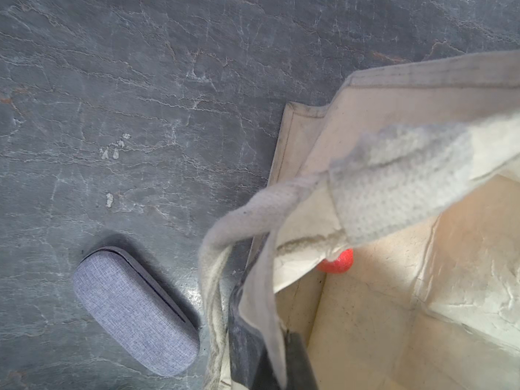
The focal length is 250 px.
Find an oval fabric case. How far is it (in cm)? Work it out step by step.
Location: (128, 302)
Edges: (85, 257), (188, 366)
Size in pixels = √((188 - 85)² + (366 - 257)²) = 150 px
Physical size ≈ 15.8 cm
Depth = focal length × physical size / size in pixels = 250 × 15.8 / 150 = 26.3 cm
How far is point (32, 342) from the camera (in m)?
0.273
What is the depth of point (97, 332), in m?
0.288
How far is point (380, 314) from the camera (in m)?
0.307
